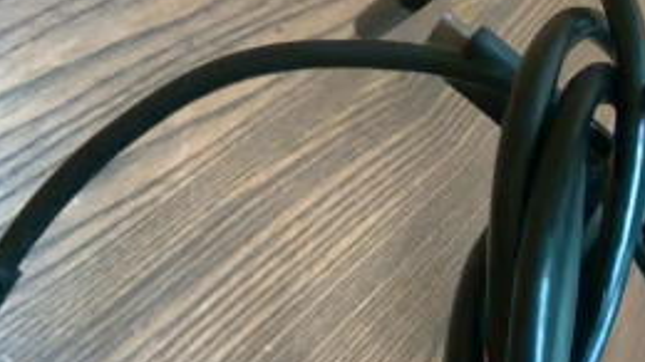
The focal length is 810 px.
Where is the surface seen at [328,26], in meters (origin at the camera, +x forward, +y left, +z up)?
(0.333, -0.004, 0.061)

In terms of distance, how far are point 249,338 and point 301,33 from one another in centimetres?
11.9

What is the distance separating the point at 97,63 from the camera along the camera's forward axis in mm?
273

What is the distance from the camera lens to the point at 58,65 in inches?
10.45

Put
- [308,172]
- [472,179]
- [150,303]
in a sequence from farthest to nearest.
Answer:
[472,179]
[308,172]
[150,303]

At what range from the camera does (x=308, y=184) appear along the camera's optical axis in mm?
308

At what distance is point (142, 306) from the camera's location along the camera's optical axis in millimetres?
260

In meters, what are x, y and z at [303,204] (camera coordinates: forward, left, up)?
(0.305, 0.005, -0.009)

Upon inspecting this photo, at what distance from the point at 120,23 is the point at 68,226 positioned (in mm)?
69

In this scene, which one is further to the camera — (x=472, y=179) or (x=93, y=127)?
(x=472, y=179)

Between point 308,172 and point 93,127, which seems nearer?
point 93,127

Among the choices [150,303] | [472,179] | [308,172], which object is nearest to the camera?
[150,303]

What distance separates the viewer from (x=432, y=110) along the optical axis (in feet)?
1.169

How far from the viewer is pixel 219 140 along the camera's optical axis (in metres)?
0.291

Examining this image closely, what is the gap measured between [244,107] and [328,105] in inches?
1.45

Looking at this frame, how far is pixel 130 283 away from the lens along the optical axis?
260 mm

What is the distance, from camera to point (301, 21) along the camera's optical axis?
32.6 centimetres

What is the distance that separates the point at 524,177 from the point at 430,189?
25.8 cm

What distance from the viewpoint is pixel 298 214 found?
302 mm

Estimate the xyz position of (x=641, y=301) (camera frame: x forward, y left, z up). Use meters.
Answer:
(0.421, -0.176, -0.066)

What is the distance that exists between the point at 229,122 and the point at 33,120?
0.063 meters

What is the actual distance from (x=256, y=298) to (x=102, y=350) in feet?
0.174
